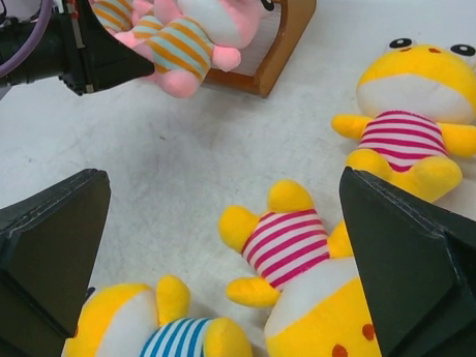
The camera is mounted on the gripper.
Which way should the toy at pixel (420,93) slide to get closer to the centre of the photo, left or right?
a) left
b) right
a
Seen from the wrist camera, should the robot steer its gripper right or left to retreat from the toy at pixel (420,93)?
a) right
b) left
b
